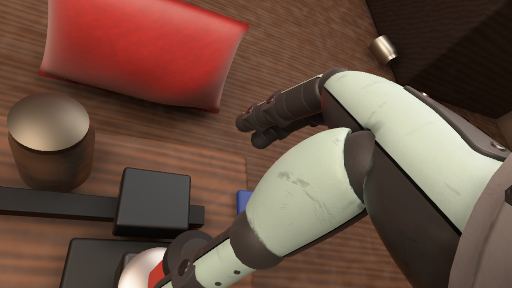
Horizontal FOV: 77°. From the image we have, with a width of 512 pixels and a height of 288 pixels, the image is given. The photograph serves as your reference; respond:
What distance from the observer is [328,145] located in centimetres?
7.9

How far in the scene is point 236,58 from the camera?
1.065 meters

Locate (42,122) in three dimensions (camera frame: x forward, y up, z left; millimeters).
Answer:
(348, 23, 231)

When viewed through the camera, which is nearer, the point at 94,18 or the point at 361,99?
the point at 361,99

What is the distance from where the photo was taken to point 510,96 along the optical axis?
152.1 centimetres

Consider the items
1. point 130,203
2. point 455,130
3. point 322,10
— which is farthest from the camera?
point 322,10

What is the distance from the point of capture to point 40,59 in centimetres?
76.3

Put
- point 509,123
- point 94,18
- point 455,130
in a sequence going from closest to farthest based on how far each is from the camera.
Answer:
1. point 455,130
2. point 94,18
3. point 509,123

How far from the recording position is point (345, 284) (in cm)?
81.7

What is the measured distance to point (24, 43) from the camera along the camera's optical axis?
0.766 metres

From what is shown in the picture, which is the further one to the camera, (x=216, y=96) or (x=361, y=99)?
(x=216, y=96)

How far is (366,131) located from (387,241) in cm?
2.8

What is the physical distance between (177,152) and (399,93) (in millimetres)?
494

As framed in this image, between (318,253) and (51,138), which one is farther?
(318,253)

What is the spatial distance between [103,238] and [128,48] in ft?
1.234

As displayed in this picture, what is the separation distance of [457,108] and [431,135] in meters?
1.802

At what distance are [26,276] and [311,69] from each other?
1.060 meters

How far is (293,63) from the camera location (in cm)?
118.7

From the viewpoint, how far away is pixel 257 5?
127.4 centimetres

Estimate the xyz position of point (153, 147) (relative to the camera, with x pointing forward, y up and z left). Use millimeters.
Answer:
(533, -6, 170)

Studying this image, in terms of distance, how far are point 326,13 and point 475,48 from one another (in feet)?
2.041

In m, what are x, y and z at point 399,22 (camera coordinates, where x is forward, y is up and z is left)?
(1.474, 0.557, -0.657)

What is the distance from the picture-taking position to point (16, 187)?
42.0 centimetres
